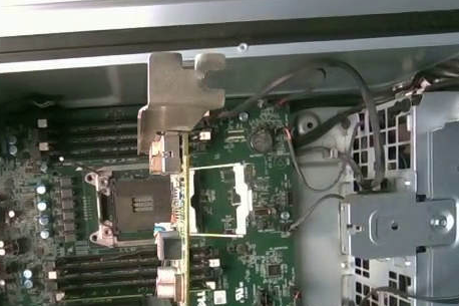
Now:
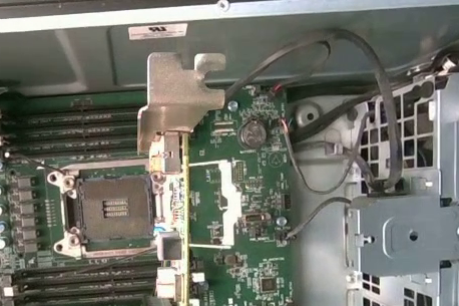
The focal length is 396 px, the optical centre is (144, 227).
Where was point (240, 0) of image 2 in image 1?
[256, 43]
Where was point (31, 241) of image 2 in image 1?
[71, 232]
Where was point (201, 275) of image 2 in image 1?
[217, 261]
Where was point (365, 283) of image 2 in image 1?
[357, 269]
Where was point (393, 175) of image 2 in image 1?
[378, 175]
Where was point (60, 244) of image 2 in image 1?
[95, 235]
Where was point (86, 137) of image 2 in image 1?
[118, 143]
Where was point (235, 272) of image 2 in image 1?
[245, 259]
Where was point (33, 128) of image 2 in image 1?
[73, 136]
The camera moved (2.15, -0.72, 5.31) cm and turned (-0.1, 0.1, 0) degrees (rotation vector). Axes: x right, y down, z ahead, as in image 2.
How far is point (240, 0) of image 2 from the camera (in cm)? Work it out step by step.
Same point in image 1: (256, 43)
Lens distortion: small
Corrected for the turn = (256, 43) rotated by (0.1, -0.1, 0) degrees = (255, 42)
Disparity in y = 42 − 0 = 42 px
Pixels from centre = 42 − 227 = -185 px
Depth = (focal length × move down − pixels from centre × move ahead) / disparity = (396 × (-0.72) − (-185) × 5.31) / 42 = (-285.12 − (-982.35)) / 42 = 697.23 / 42 = 16.6 cm
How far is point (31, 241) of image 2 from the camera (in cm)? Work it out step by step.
Same point in image 1: (71, 232)
Lens distortion: small
Corrected for the turn = (71, 232) rotated by (0.1, -0.1, 0) degrees = (70, 231)
Disparity in x = 70 − 31 = 39 px
Pixels from centre = 70 − 144 = -74 px
Depth = (focal length × move right − pixels from centre × move ahead) / disparity = (396 × 2.15 − (-74) × 5.31) / 39 = (851.4 − (-392.94)) / 39 = 1244.34 / 39 = 31.9 cm
